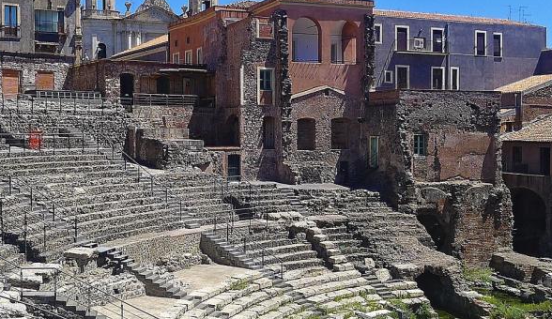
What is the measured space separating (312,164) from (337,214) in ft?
15.7

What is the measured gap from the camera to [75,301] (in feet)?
60.8

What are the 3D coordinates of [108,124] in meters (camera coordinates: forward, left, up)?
(34.11, 7.12, 1.49)

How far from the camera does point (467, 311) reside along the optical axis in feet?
91.8

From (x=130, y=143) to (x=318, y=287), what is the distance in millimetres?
12310

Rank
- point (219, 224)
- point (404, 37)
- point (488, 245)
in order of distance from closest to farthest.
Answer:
point (219, 224) → point (488, 245) → point (404, 37)

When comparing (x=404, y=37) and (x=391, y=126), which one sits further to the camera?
(x=404, y=37)

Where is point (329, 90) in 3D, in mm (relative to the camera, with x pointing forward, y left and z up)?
(37387, -2549, 3249)

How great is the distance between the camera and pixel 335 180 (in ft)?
123

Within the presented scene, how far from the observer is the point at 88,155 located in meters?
30.4

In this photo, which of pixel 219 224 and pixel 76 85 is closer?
pixel 219 224

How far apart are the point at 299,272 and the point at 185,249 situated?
13.0 feet

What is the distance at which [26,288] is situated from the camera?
18.6 metres

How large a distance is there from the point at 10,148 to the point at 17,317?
14.6 meters

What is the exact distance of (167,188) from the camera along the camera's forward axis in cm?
3003

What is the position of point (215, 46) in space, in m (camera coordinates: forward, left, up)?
(39.46, 2.98, 5.58)

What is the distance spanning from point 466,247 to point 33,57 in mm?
22410

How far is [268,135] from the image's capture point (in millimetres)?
37039

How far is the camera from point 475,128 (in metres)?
36.4

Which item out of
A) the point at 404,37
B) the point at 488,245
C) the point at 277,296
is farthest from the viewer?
the point at 404,37

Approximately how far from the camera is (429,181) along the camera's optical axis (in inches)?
1400

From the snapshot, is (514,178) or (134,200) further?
(514,178)

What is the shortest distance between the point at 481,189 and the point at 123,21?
31627 mm
